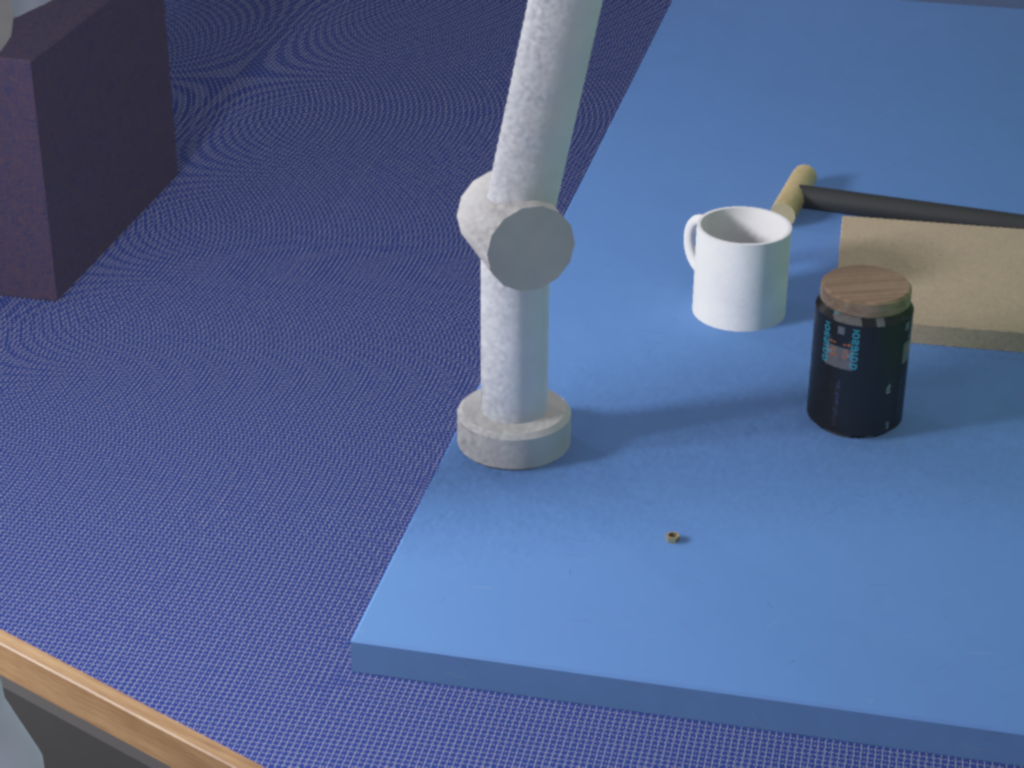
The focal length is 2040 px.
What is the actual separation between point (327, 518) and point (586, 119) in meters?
1.660

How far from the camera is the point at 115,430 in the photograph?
10.494 feet

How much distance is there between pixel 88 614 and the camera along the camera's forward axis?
276.0cm

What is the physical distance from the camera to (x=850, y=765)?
2487 millimetres

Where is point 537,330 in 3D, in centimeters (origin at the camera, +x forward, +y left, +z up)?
(163.3, -2.0, 4.3)

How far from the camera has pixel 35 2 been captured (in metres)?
1.372

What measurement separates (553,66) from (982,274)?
0.610 metres

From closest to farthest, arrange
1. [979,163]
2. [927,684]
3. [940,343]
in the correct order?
[927,684] < [940,343] < [979,163]

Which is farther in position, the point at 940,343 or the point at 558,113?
the point at 940,343

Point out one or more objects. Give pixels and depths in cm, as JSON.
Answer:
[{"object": "jar", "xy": [860, 351], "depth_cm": 167.2}, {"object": "mug", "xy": [739, 267], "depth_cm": 186.0}]

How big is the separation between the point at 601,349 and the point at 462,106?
8.734ft

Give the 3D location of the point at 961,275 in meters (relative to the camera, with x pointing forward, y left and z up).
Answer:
(1.950, -0.430, 0.104)

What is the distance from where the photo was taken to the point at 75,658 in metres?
2.672

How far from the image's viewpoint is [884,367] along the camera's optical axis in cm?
168.1

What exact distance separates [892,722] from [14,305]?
8.187 ft

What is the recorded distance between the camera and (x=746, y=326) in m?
1.888

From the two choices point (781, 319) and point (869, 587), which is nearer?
point (869, 587)

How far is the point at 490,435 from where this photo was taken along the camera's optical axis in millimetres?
1655
